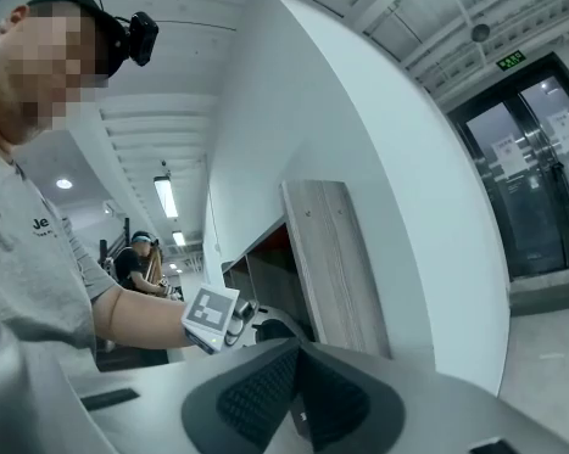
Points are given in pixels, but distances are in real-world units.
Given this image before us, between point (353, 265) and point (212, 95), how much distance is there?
1690 mm

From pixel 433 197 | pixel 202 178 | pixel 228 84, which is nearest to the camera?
pixel 433 197

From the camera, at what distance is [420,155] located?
37.2 centimetres

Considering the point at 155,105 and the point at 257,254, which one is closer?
the point at 257,254

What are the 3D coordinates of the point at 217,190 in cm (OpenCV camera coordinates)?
(-61.8, -34.0, 165.5)

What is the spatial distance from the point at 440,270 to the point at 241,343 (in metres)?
0.349

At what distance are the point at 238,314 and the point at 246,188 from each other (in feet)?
2.299

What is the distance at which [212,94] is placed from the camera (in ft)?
4.287

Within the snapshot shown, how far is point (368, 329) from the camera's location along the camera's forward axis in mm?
246

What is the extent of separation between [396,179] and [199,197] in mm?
3454

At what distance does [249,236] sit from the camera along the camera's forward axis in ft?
2.964

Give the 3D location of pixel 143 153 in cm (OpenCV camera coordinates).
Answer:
(-167.7, -88.4, 185.8)

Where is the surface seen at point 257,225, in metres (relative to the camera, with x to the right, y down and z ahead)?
(-0.114, -0.006, 0.778)

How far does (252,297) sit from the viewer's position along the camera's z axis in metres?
0.718

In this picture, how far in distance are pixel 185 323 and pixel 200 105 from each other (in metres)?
2.017

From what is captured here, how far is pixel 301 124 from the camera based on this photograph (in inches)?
17.06

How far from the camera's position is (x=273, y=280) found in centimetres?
47.0

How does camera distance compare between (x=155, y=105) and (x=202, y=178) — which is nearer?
(x=155, y=105)

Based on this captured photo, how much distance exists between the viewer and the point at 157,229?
3.917 meters

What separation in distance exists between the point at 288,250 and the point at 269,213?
190 mm

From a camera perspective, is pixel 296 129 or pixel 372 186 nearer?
pixel 372 186

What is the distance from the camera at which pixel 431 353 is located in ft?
0.623

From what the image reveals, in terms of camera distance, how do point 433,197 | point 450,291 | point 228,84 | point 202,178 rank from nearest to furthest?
point 450,291, point 433,197, point 228,84, point 202,178
